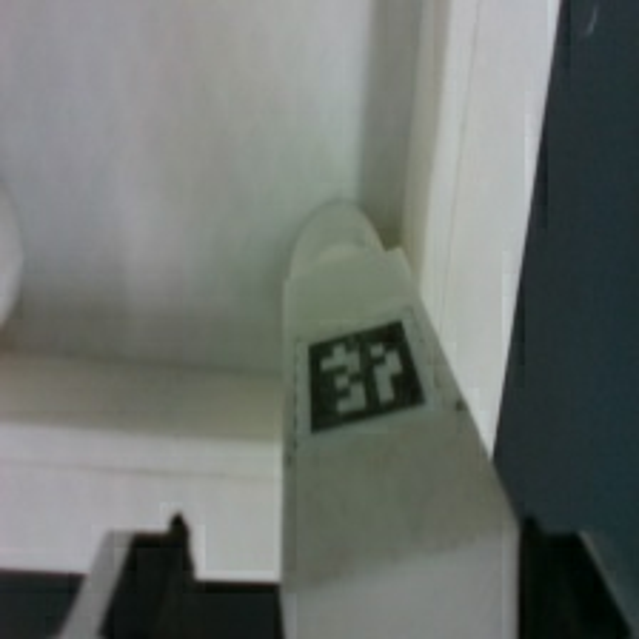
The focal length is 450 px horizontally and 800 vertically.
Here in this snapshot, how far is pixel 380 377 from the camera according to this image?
8.5 cm

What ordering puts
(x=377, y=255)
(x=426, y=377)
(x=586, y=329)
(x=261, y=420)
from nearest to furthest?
(x=426, y=377) < (x=377, y=255) < (x=261, y=420) < (x=586, y=329)

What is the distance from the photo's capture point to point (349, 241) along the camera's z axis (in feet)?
0.426

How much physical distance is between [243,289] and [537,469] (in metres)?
0.117

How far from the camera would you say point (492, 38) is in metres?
0.113

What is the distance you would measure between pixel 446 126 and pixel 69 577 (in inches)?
6.24

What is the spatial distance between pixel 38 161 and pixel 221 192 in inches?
2.12

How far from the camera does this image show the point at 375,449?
7.4cm

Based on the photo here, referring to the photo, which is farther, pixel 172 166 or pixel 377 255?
pixel 172 166

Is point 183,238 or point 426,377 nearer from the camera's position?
point 426,377

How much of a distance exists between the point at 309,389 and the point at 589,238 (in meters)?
0.118

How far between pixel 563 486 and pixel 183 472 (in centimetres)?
14.1

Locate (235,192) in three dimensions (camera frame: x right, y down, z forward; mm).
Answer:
(-28, -22, 141)

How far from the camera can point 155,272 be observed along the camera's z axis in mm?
144

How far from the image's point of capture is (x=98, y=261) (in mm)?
142

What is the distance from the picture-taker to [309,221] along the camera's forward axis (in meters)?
0.144

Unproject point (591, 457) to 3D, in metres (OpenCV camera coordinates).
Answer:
(0.103, 0.031, 0.173)

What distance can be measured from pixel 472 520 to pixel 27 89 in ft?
0.453

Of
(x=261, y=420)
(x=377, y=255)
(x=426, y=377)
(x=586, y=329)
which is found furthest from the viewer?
(x=586, y=329)

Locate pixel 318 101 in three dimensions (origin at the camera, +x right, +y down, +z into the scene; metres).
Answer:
(-0.002, -0.037, 0.138)

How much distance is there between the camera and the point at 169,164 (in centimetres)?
13.8

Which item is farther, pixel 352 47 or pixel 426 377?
pixel 352 47

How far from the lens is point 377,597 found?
0.202 feet
